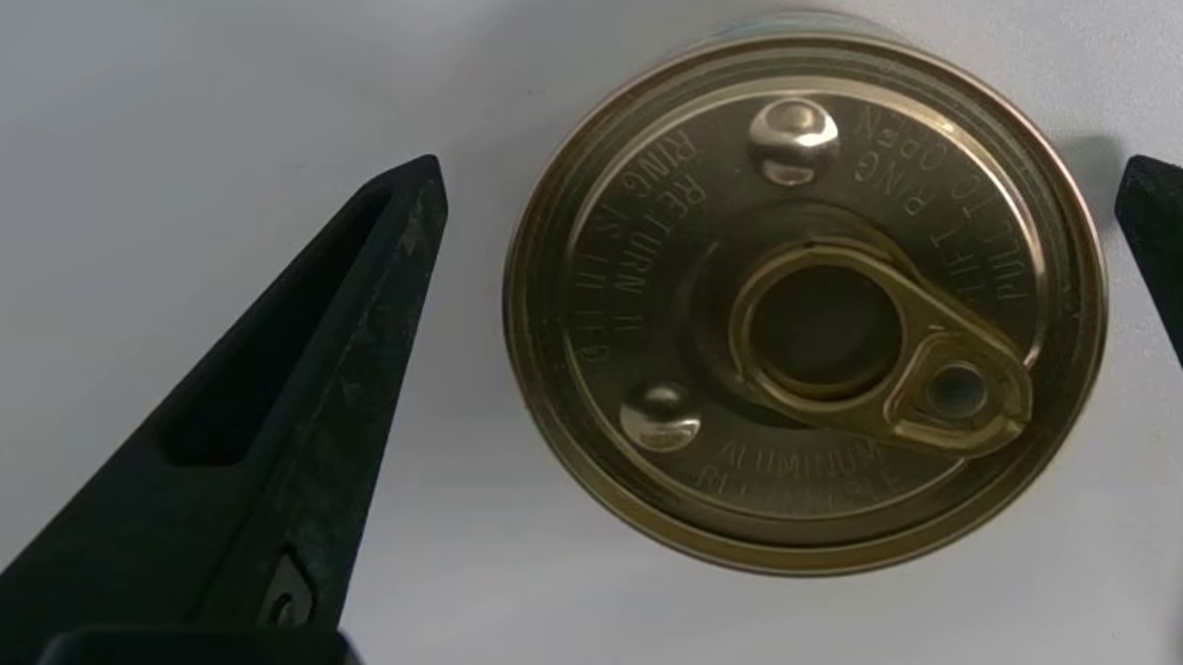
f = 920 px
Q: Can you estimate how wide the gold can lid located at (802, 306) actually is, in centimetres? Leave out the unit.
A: 6.6
